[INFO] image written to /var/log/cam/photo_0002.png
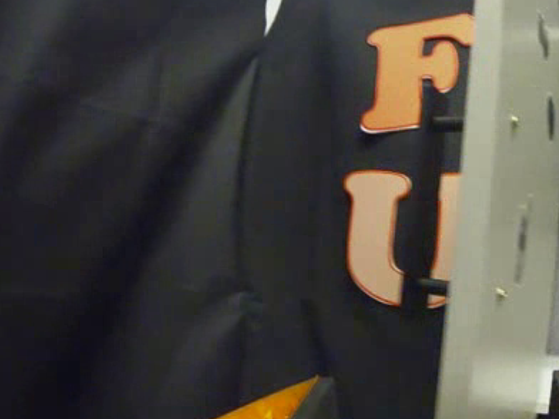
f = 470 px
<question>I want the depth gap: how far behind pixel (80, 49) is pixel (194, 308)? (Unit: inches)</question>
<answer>about 10.6 inches</answer>
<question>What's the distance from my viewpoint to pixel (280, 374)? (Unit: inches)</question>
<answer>about 40.4 inches</answer>
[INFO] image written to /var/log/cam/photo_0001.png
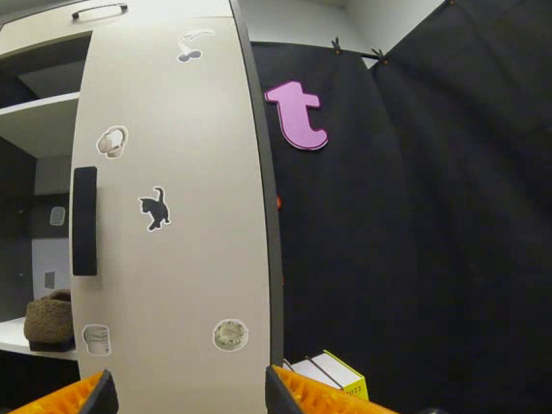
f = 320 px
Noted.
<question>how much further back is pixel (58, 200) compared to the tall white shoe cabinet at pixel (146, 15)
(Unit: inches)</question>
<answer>about 5.9 inches</answer>
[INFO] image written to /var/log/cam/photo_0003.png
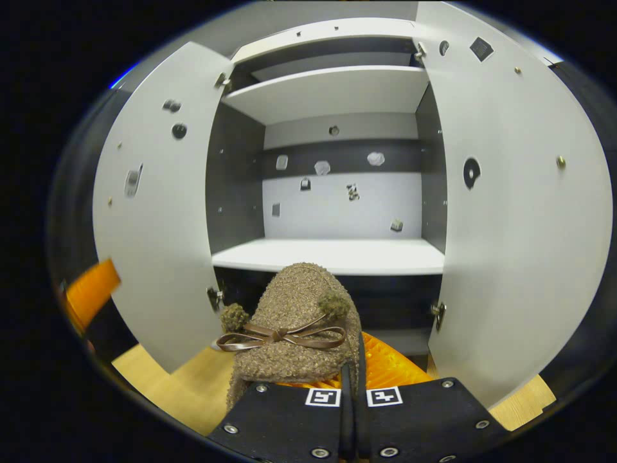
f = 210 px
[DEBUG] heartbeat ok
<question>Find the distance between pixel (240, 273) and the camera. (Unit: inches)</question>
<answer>about 21.1 inches</answer>
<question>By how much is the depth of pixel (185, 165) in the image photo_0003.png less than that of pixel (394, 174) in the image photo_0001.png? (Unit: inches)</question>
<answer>26.2 inches</answer>
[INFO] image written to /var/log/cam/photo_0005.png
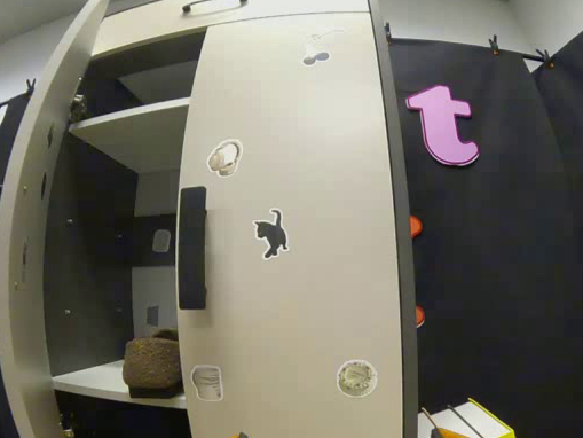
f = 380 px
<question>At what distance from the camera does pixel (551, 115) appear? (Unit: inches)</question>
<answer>about 35.6 inches</answer>
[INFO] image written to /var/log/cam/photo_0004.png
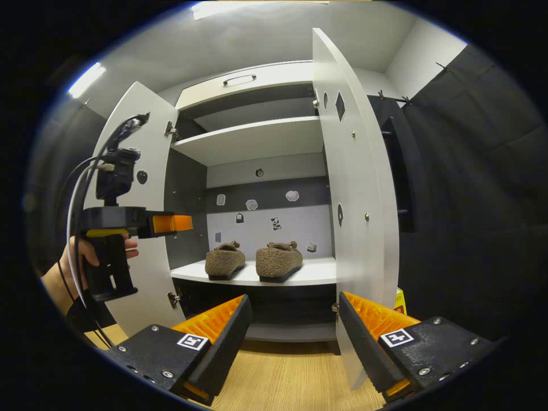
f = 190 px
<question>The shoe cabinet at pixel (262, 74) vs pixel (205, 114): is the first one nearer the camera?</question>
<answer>yes</answer>
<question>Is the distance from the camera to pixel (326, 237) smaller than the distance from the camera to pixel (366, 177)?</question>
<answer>no</answer>
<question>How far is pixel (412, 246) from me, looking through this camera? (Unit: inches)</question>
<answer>about 26.3 inches</answer>
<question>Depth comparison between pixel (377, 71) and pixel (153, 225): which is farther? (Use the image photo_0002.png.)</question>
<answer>pixel (377, 71)</answer>
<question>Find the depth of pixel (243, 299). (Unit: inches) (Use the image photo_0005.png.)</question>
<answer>about 15.1 inches</answer>
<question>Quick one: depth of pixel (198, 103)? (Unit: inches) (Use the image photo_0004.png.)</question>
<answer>about 19.2 inches</answer>
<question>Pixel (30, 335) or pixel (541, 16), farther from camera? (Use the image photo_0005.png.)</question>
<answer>pixel (541, 16)</answer>
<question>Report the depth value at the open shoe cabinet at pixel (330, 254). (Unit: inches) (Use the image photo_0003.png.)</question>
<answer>about 16.7 inches</answer>
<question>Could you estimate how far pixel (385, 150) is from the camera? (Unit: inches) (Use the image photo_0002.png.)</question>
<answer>about 38.0 inches</answer>
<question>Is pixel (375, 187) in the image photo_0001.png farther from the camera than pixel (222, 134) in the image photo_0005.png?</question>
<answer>yes</answer>
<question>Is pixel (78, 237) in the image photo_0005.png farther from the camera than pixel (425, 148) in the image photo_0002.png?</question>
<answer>no</answer>
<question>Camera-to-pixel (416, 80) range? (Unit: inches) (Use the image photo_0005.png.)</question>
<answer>about 38.3 inches</answer>
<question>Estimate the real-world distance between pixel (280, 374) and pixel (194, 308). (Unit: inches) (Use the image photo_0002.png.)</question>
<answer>about 11.1 inches</answer>
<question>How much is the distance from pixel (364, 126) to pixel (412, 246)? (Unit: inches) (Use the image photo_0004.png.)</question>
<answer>about 33.2 inches</answer>
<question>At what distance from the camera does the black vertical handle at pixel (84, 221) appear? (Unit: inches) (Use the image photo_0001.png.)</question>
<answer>about 12.0 inches</answer>
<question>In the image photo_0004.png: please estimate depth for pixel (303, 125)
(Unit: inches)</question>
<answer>about 17.6 inches</answer>
